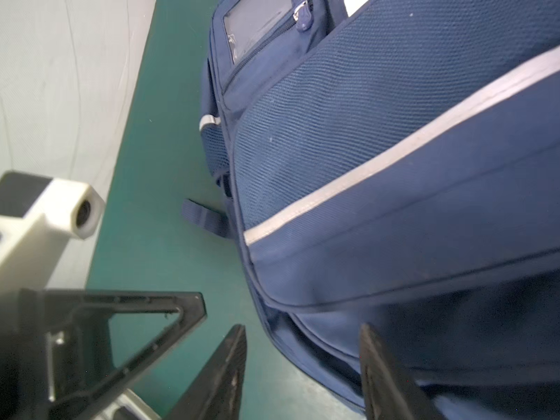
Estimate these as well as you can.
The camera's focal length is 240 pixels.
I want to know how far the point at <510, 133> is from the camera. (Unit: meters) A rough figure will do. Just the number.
0.09
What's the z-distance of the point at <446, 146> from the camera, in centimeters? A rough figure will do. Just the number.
10
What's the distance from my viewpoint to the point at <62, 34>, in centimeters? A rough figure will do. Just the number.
37
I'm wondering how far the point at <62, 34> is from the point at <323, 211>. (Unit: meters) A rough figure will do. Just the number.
0.49
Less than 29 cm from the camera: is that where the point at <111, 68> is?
Nope
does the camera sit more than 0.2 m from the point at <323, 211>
Nope
